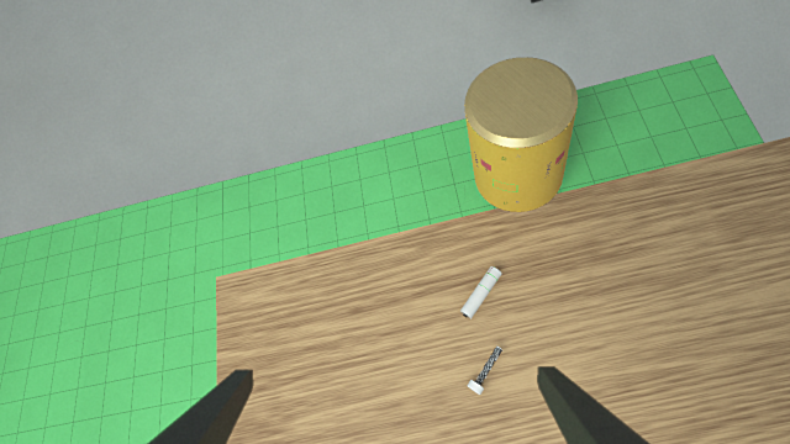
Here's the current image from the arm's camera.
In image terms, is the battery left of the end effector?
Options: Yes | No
No
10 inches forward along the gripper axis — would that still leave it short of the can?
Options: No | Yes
No
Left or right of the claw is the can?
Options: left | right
right
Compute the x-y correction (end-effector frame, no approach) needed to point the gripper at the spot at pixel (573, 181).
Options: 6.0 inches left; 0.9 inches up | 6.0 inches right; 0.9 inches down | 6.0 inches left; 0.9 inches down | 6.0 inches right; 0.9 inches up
6.0 inches right; 0.9 inches up
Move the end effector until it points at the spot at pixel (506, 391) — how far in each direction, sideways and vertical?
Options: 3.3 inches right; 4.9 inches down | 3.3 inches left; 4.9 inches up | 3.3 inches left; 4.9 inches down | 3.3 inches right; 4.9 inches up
3.3 inches right; 4.9 inches down
